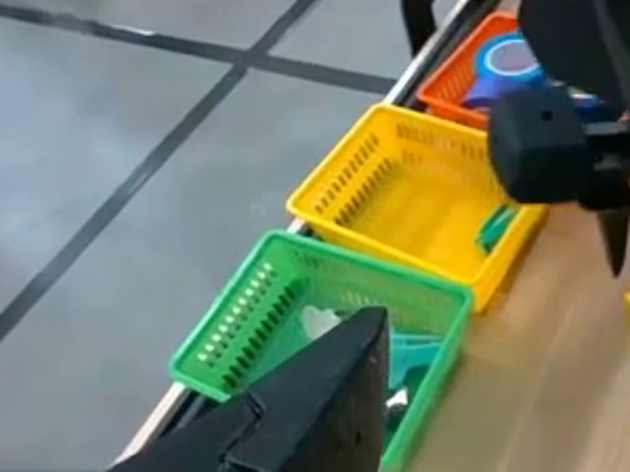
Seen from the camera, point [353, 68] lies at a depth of 2.08 m.
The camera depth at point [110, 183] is 2.09 m.
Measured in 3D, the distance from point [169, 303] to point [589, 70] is 1.57 m.
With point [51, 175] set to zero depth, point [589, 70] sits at -1.99 m.
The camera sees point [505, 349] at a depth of 0.41 m.
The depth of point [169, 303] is 1.72 m.
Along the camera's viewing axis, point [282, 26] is 2.35 m out.
